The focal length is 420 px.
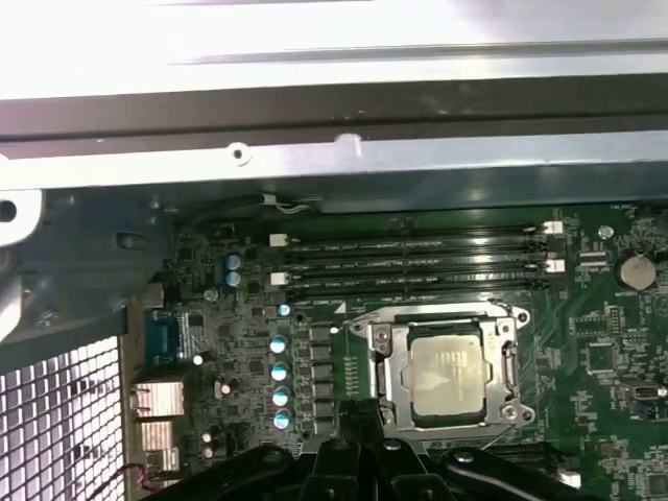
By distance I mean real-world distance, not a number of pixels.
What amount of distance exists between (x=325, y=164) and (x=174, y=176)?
31 millimetres

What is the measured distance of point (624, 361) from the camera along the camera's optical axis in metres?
0.24

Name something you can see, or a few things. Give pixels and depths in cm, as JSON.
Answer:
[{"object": "cpu", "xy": [449, 370], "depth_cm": 22.5}]

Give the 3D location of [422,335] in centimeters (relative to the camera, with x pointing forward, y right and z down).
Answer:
(22.7, 4.9, 4.4)

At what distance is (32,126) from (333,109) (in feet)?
0.20

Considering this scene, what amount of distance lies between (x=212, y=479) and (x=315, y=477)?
2.4 centimetres

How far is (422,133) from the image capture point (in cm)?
8.6

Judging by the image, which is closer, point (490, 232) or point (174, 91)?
point (174, 91)

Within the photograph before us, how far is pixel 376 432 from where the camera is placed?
0.12 m

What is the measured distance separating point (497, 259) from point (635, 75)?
156 mm

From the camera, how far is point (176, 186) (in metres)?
0.09

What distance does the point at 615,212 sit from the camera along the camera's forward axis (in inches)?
9.35

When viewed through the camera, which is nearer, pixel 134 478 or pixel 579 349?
pixel 134 478

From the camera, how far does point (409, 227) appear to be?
0.23 m

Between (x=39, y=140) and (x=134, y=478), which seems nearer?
(x=39, y=140)

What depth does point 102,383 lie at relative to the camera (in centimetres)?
17.9

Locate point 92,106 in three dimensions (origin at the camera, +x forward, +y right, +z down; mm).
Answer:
(84, -49, -30)

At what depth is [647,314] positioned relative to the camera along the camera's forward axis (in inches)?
9.33
